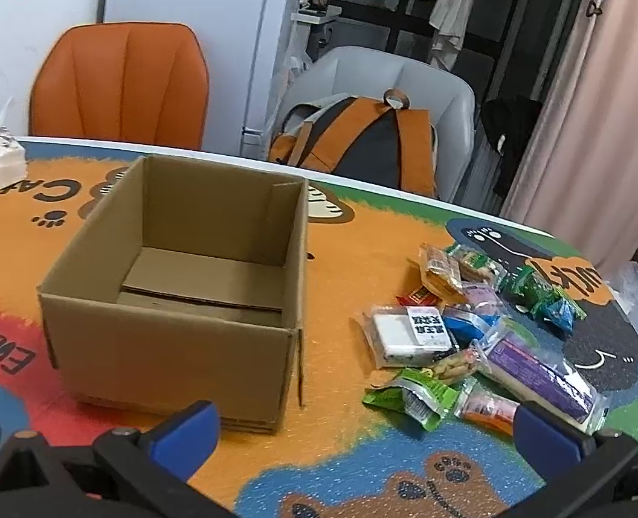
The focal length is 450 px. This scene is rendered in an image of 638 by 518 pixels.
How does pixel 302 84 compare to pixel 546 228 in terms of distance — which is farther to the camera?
pixel 546 228

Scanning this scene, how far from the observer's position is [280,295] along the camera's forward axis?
0.398 metres

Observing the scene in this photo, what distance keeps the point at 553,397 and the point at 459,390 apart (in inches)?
3.18

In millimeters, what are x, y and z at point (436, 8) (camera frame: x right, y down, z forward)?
(629, -1461, 2244)

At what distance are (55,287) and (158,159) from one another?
178mm

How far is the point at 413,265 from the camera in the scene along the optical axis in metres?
0.496

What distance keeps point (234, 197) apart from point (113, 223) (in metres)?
0.114

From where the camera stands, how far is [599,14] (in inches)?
48.94

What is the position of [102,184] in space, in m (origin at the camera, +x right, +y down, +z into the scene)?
(-0.285, -0.101, 0.538)

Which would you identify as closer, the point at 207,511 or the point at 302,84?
the point at 207,511

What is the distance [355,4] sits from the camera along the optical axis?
9.456ft

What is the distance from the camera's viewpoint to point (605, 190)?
5.386ft

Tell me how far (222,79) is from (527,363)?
3.595 feet

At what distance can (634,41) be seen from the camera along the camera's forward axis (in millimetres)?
1287

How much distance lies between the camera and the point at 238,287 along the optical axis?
0.397m

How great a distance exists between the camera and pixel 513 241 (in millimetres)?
607

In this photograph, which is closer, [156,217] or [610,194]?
[156,217]
